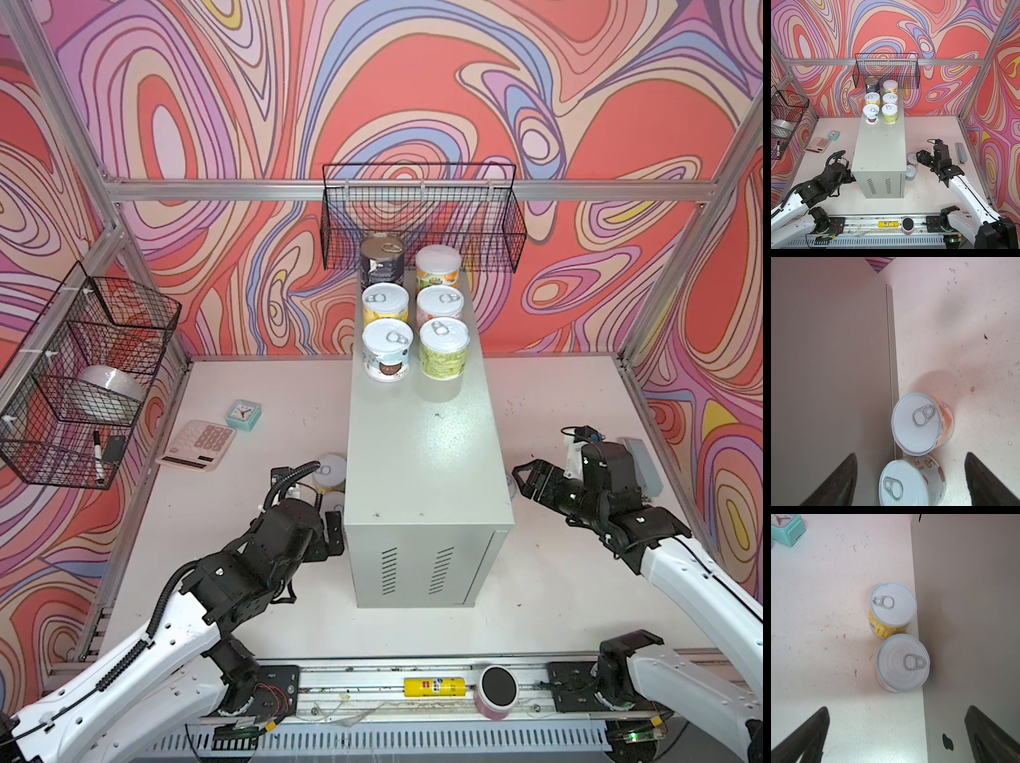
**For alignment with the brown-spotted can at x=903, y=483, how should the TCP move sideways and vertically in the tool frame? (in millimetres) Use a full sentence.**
Aligning the claw with the brown-spotted can at x=903, y=483 in the gripper's own frame takes 6 mm left and 102 mm down.

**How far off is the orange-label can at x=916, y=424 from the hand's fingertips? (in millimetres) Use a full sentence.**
Measured at the fingertips, my distance to the orange-label can at x=916, y=424 is 89 mm.

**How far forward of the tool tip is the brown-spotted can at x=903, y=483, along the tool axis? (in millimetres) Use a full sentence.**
Looking down the gripper's axis, the fingertips are behind the brown-spotted can at x=903, y=483 by 42 mm.

